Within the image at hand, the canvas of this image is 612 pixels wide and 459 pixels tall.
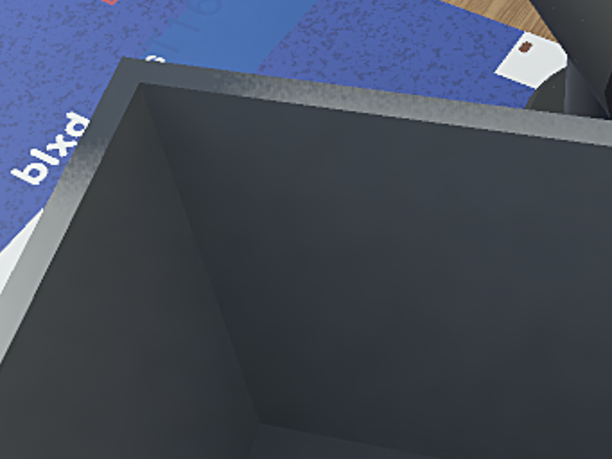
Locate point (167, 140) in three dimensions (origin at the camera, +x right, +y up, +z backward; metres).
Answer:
(-0.043, 0.028, -0.395)

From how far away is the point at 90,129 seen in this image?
36.6 cm

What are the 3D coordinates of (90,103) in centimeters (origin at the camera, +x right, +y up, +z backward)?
(-11.7, 6.9, -68.3)

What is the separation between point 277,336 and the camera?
18.81 inches

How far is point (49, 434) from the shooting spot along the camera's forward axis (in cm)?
35.3

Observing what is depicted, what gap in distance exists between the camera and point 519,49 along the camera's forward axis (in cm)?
66.5

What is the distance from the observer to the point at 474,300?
0.418 metres

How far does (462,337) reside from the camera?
440mm

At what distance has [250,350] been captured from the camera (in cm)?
49.4

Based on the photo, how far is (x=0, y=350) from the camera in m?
0.323

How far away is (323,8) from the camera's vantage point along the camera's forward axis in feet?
2.310
